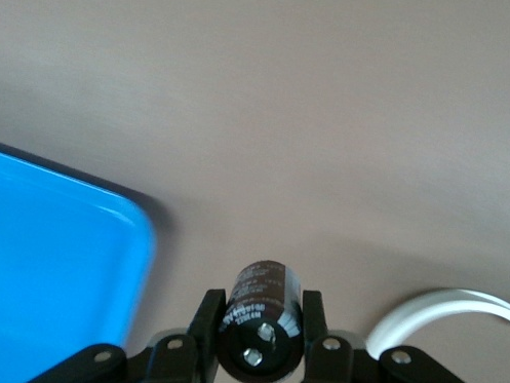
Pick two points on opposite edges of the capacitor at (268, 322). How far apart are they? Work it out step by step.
Real span ≈ 2.7 cm
Opposite edges: (222, 322), (301, 322)
Span in the image = 301 - 222 = 79 px
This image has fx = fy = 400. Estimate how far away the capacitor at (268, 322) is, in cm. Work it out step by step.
Depth = focal length · real span / span in the image = 400 · 2.7 / 79 = 13.7 cm
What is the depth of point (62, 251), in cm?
31.8
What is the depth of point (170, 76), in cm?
31.0
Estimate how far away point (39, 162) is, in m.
0.314
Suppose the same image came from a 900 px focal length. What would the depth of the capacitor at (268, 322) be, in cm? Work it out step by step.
Depth = focal length · real span / span in the image = 900 · 2.7 / 79 = 30.8 cm
